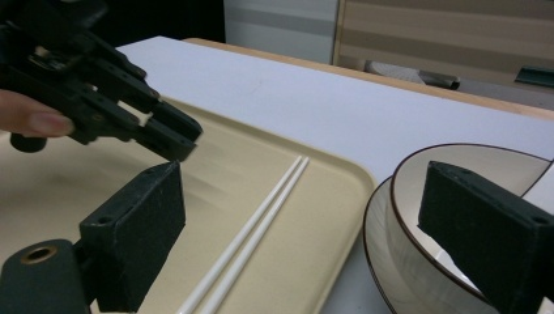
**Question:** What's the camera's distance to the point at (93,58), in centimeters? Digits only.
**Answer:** 20.6

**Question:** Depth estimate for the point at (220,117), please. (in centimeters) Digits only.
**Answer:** 32.3

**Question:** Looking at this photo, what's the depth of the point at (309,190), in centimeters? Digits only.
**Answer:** 24.0

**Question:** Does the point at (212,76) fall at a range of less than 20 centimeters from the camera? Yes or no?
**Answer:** no

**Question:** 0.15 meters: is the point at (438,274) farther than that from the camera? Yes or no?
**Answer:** no

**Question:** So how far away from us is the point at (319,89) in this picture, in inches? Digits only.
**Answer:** 16.3

